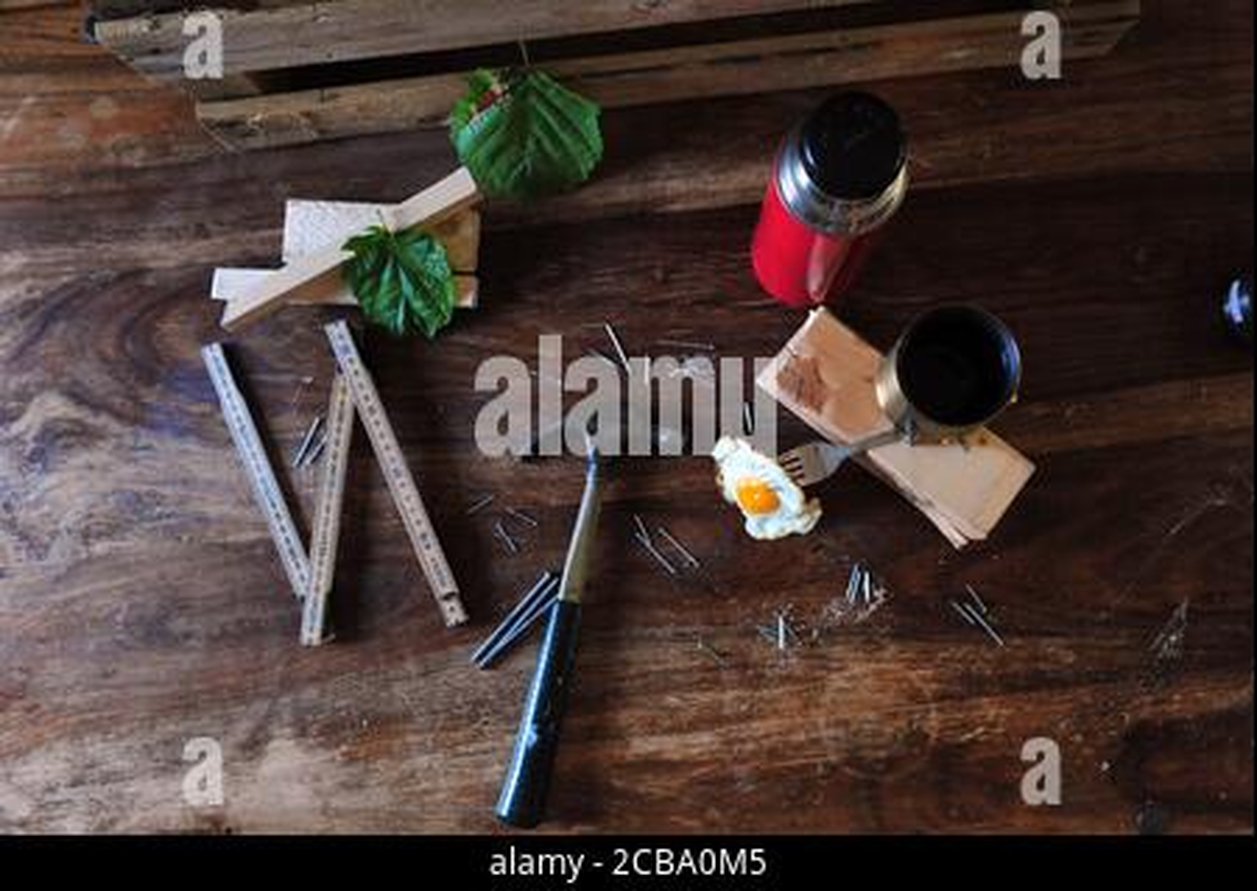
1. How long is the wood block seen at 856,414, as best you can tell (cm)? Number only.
18.5
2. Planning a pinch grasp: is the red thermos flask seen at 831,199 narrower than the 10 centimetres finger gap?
Yes
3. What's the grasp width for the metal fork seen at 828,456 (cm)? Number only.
2.2
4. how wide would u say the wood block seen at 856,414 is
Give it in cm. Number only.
7.5
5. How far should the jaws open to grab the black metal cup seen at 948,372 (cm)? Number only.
8.2
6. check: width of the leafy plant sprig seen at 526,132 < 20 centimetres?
Yes
